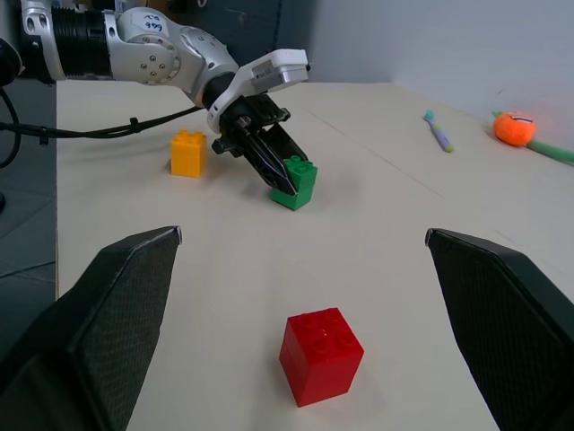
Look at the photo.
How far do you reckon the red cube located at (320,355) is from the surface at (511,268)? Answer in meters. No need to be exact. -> Around 0.12 m
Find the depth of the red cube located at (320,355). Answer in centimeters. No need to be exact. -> Around 17 cm
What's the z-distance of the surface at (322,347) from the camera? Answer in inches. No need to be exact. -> Around 7 in
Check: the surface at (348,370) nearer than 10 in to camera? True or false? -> True
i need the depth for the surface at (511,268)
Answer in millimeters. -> Around 68 mm
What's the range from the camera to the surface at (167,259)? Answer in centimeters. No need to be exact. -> Around 9 cm
